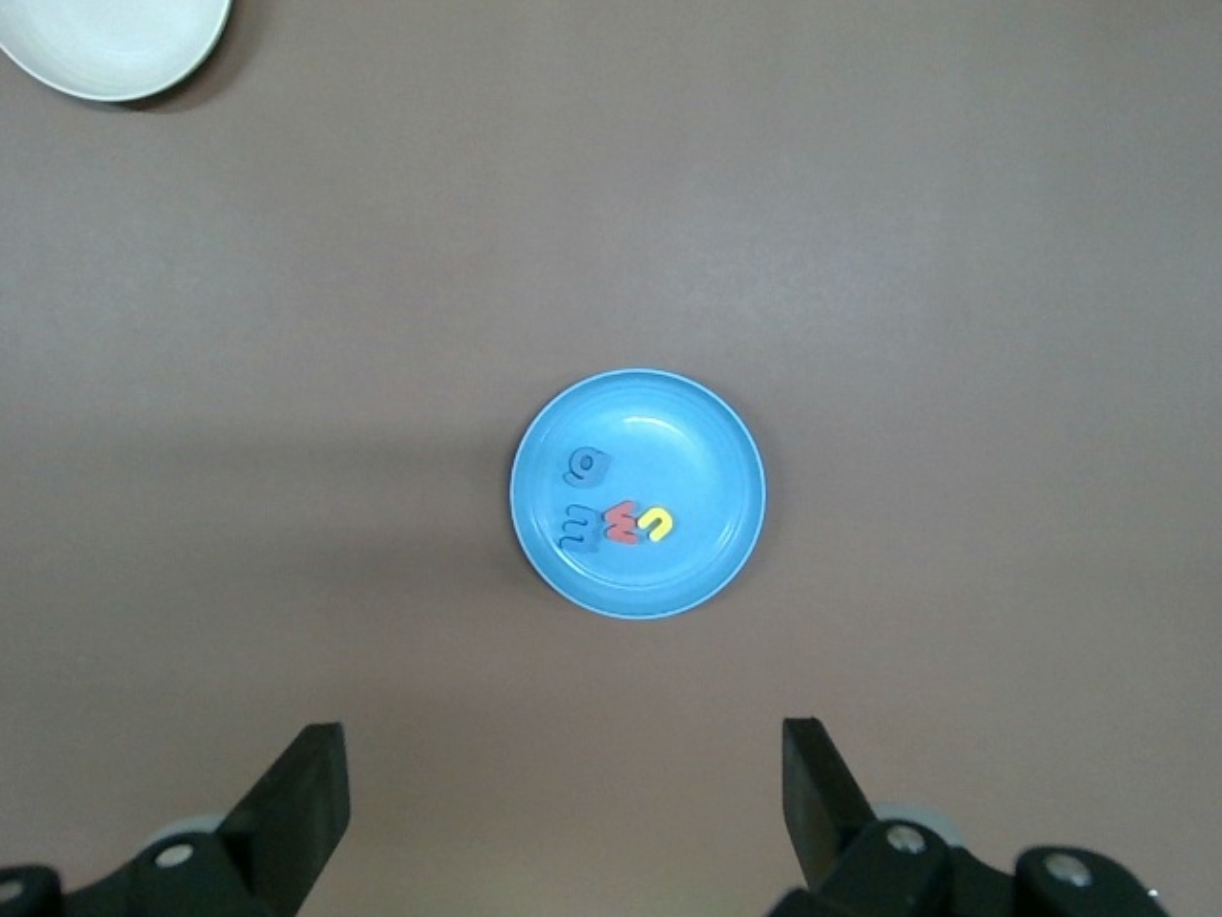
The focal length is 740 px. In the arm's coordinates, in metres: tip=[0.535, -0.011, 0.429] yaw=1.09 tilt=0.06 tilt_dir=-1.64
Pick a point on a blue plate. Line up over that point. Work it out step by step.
Blue plate: at (638, 469)
Spot straight below the gripper: (623, 463)
Error right in the image ≈ 0.012 m
Error up in the image ≈ -0.005 m
Image right, in the arm's axes = (cos(yaw), sin(yaw)) = (cos(1.09), sin(1.09)) = (0.462, 0.887)
Image up, in the arm's axes = (-sin(yaw), cos(yaw)) = (-0.887, 0.462)
Move = error right × image right + error up × image up = 0.012 × (0.462, 0.887) + (-0.005) × (-0.887, 0.462) = (0.010, 0.008) m
Goal = tip + move = (0.535, -0.011) + (0.010, 0.008) = (0.545, -0.003) m
Distance to move = √(0.010² + 0.008²) = 0.013 m
Already lined up (within 0.02 m)? 0.013 < 0.02, so yes
